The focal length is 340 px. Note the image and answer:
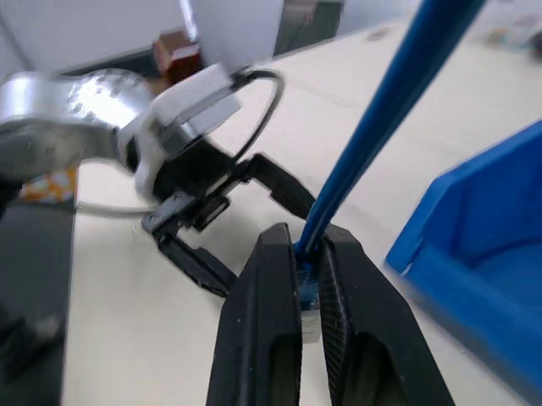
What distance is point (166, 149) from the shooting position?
180 millimetres

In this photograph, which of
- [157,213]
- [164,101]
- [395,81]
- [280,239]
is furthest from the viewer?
[157,213]

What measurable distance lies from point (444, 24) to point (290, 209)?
0.202 m

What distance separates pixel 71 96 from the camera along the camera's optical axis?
9.53 inches

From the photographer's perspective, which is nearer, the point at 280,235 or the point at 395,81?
the point at 395,81

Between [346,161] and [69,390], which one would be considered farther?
[69,390]

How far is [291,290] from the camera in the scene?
2.58 inches

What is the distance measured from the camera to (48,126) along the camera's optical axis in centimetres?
23.2

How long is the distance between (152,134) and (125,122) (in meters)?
0.065

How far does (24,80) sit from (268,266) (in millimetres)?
263

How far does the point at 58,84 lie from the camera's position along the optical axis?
9.71 inches

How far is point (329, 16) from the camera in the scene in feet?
2.901

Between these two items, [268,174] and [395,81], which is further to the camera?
[268,174]

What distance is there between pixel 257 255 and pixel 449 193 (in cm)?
14.6

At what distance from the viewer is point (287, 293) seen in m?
0.064

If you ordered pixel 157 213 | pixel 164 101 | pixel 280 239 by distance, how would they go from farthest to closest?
1. pixel 157 213
2. pixel 164 101
3. pixel 280 239

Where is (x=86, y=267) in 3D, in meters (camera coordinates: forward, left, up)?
(0.315, 0.170, -0.061)

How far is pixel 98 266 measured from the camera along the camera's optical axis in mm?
312

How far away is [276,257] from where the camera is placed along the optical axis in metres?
0.073

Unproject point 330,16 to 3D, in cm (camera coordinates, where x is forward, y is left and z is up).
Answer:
(88.2, -16.9, 49.4)

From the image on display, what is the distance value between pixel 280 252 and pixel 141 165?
0.516ft

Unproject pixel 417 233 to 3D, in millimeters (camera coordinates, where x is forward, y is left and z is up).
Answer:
(184, -83, -17)
